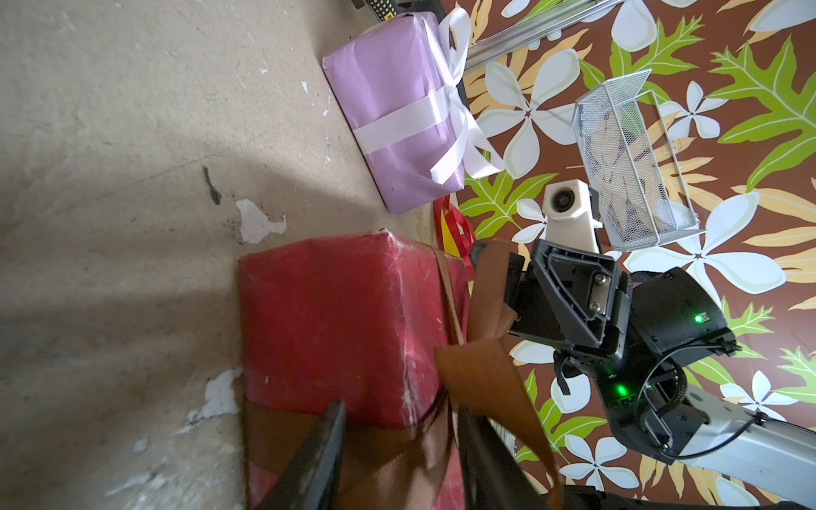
Q1. How much further along its pointing direction must the tool tip go to reach the level of the white bow? [metres] Roughly is fine. Return JSON.
A1. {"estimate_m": 0.19}

Q2. How far laterally do the gripper fingers have to travel to be aligned with the white bow? [metres] Roughly is fine. Return JSON. Use signs: + is right.
A2. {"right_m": 0.03}

Q3. Suppose you drive the end effector forward by 0.098 m. Would you still come up short of the lilac box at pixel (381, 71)? Return JSON.
A3. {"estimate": true}

Q4. How much should the claw move across and up or down to aim at the lilac box? [metres] Roughly is fine. Return JSON. Use signs: + is right and down.
A4. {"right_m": -0.02, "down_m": -0.10}

Q5. In the gripper's camera frame: up or down to point at the white bow? Return JSON.
A5. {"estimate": "up"}

